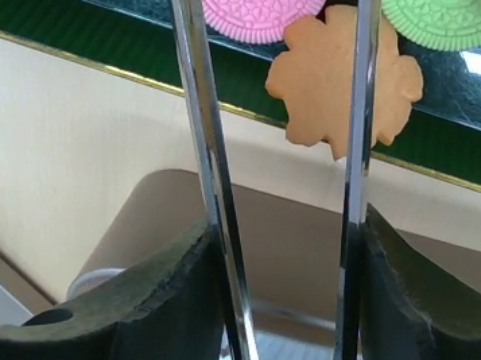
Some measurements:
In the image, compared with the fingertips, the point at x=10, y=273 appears lower.
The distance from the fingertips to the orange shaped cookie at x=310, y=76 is 3.9 cm.
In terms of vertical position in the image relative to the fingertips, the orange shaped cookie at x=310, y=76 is further up.
